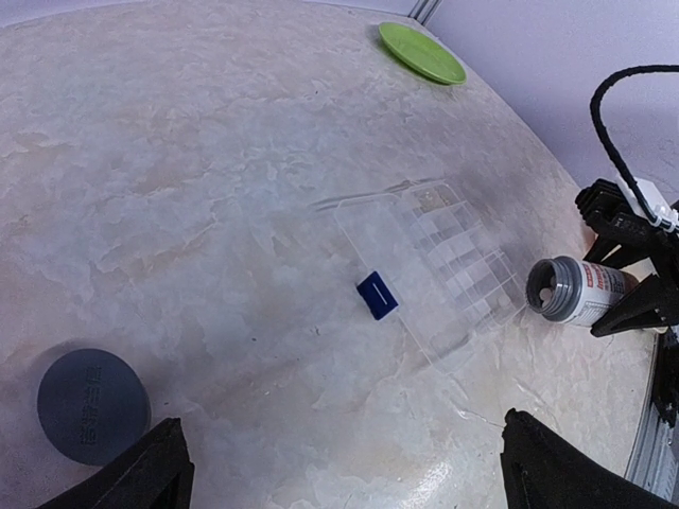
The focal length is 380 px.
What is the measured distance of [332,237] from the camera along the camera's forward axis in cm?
25.0

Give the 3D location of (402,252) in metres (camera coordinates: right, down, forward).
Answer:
(0.045, -0.002, 0.270)

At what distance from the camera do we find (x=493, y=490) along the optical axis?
0.645 ft

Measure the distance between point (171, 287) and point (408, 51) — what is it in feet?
1.555

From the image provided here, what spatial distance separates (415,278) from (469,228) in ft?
0.315

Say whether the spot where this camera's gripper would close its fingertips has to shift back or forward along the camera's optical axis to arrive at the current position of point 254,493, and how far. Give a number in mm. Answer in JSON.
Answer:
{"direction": "forward", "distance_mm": 54}

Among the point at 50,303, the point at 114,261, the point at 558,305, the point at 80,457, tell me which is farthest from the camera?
the point at 558,305

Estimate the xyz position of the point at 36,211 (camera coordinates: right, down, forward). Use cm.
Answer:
(-17.6, -2.5, 16.7)

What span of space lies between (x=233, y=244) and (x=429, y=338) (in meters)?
0.138

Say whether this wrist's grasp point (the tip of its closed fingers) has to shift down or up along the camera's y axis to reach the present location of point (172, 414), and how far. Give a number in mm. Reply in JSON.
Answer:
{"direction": "down", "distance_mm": 24}

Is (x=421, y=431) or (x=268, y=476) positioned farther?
(x=421, y=431)

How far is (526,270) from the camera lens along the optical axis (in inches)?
13.00

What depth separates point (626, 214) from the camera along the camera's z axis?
0.599 feet

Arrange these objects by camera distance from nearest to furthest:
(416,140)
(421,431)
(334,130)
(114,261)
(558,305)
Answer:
(114,261) → (421,431) → (558,305) → (334,130) → (416,140)

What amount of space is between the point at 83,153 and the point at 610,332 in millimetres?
407

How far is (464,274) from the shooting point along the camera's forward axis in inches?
11.31

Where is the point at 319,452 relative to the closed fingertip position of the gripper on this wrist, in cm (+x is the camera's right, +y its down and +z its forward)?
(-1.2, 4.9, 7.8)

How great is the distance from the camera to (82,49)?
0.796 feet

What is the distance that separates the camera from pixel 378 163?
1.031 feet

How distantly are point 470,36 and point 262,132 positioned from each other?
0.603 metres

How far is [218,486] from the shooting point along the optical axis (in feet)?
0.472

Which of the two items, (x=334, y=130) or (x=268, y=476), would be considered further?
(x=334, y=130)

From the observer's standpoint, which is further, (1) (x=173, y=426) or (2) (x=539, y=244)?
(2) (x=539, y=244)

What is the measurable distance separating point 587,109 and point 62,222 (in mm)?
746

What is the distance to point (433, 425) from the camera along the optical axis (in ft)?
0.676

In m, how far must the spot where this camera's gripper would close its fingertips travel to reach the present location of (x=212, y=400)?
0.097

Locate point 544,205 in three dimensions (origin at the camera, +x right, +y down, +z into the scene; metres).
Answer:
(0.259, -0.063, 0.426)
